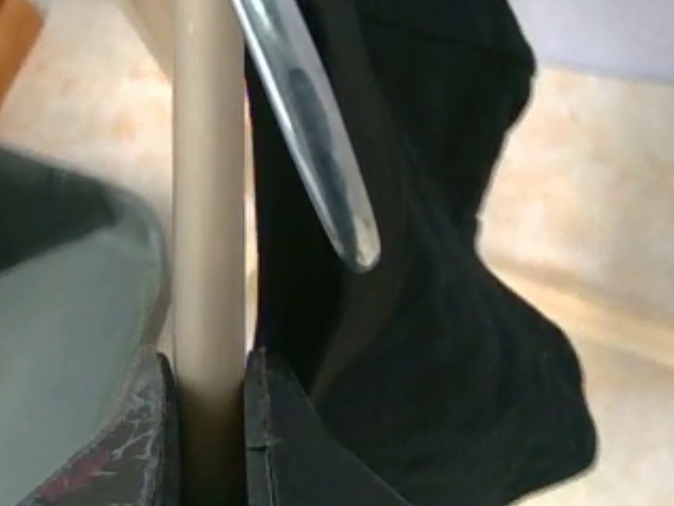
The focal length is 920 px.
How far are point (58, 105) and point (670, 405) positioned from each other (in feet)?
1.686

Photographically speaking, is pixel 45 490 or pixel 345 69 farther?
pixel 345 69

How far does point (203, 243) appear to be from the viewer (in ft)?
0.409

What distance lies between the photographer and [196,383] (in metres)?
0.121

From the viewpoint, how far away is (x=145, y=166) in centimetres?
70.2

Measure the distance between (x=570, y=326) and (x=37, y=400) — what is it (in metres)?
0.364

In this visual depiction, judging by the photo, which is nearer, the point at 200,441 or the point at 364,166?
the point at 200,441

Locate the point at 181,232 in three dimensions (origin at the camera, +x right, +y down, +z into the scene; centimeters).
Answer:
(-2.2, -0.3, 12.6)

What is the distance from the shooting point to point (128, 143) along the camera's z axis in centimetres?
71.5

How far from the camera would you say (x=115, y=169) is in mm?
707

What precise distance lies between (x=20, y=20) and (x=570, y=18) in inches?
17.58

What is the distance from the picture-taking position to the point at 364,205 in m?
0.128

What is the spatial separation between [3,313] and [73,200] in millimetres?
444

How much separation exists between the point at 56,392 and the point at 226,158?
0.555m

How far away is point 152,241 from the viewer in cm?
60.2

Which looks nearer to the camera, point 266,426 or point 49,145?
point 266,426

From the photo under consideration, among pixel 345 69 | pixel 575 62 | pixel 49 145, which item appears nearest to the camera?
pixel 345 69

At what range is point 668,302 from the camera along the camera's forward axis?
573 millimetres

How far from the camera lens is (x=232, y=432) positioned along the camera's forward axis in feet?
0.399

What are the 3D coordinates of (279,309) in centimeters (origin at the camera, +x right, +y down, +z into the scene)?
(-0.9, 0.9, 14.7)

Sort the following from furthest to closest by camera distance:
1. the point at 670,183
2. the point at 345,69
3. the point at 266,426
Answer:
the point at 670,183 → the point at 345,69 → the point at 266,426

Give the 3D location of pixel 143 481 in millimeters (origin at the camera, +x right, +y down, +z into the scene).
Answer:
(-19, 22, 88)

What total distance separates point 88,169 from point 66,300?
0.373 feet
